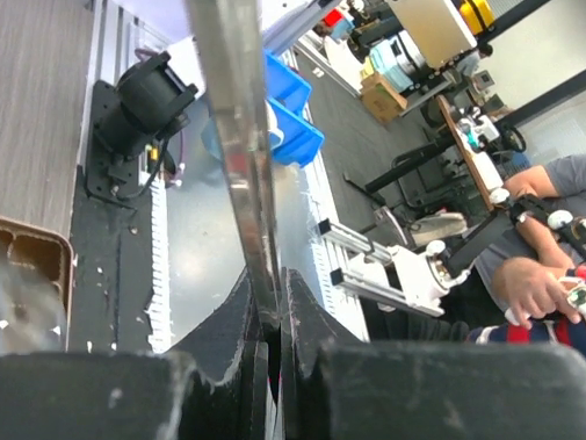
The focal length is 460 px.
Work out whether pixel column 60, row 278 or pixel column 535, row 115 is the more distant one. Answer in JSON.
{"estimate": "pixel column 535, row 115"}
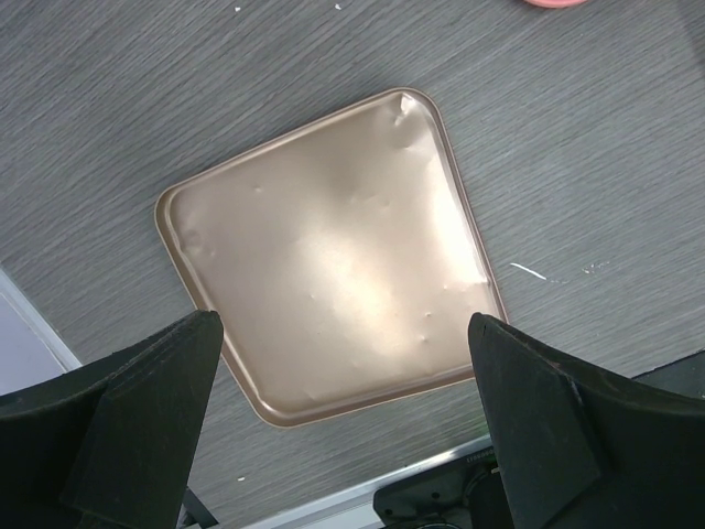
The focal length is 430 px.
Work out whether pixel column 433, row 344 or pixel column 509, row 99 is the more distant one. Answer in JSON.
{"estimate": "pixel column 433, row 344"}
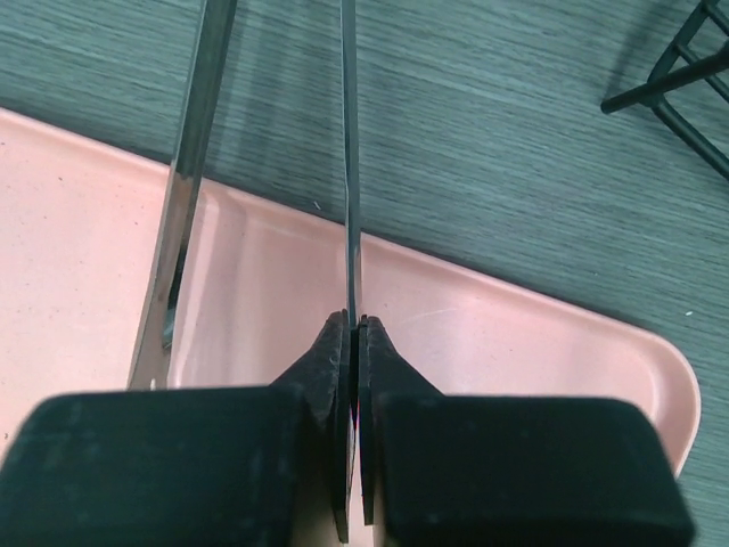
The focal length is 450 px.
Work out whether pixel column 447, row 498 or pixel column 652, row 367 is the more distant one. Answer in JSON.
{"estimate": "pixel column 652, row 367"}
